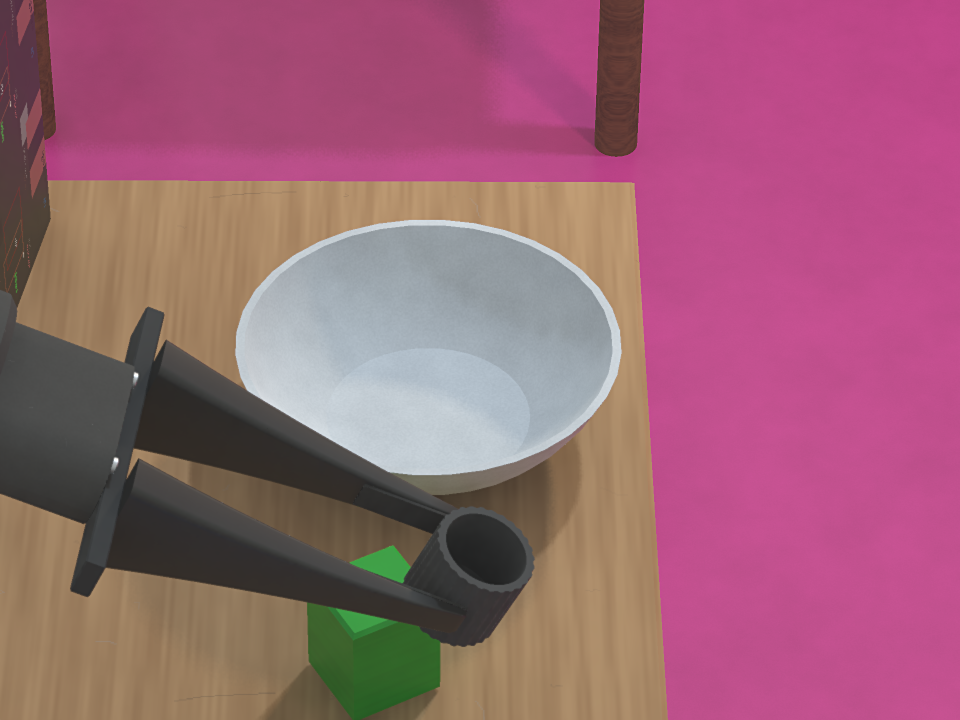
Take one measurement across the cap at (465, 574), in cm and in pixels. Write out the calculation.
True size: about 3.0 cm
Endpoints: (425, 547), (510, 606)
Size in pixels = sqrt((510 - 425)^2 + (606 - 547)^2) = 103 px
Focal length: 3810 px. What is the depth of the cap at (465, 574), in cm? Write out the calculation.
Distance = focal length * true size / size in pixels = 3810 * 3.0 / 103 = 111.0 cm
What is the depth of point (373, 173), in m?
2.459
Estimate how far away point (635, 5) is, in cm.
239.7
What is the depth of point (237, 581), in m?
1.093
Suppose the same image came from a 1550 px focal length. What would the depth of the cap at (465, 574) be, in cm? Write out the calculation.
Distance = focal length * true size / size in pixels = 1550 * 3.0 / 103 = 45.1 cm
